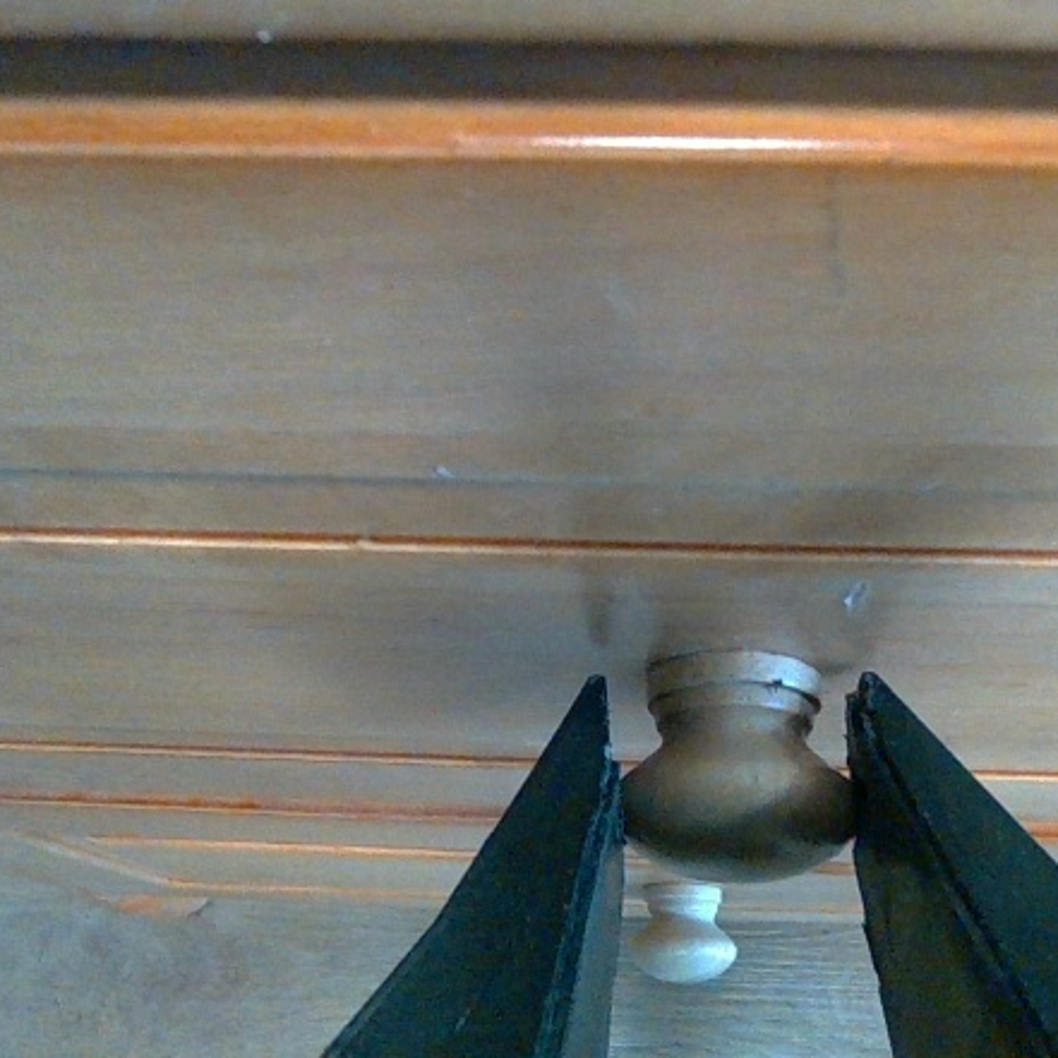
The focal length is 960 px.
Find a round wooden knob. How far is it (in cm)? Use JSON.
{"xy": [680, 948], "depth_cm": 21.2}
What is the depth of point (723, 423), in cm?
5.9
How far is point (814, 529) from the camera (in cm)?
7.0
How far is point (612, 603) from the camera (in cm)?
8.3
